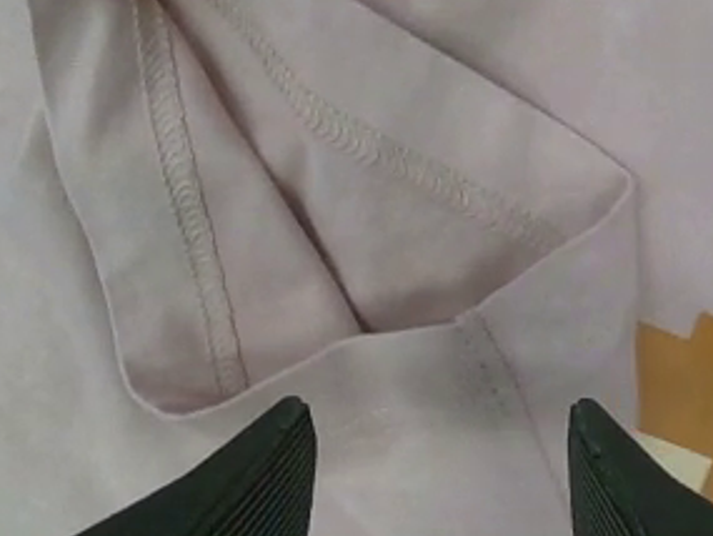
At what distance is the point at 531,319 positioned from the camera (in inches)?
7.63

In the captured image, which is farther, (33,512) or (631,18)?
(33,512)

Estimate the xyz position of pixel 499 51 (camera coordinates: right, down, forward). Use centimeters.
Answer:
(2.8, -4.1, 18.7)

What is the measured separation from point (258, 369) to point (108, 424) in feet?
0.128

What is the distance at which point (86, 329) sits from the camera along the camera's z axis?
0.221 meters

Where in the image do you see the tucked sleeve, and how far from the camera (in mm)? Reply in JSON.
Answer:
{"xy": [296, 186], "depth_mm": 204}

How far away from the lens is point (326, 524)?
0.718 ft

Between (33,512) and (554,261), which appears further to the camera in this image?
(33,512)

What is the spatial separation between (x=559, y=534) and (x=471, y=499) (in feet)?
0.065

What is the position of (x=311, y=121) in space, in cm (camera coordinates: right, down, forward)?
(-0.8, -2.9, 19.5)

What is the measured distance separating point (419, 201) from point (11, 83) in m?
0.101

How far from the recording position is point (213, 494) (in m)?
0.107

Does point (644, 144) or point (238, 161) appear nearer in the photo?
point (644, 144)

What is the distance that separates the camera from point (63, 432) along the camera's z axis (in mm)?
230

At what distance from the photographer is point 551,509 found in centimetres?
19.9

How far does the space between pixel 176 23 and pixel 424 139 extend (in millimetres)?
57

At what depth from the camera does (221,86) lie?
0.206 metres

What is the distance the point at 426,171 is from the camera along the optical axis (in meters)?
0.194
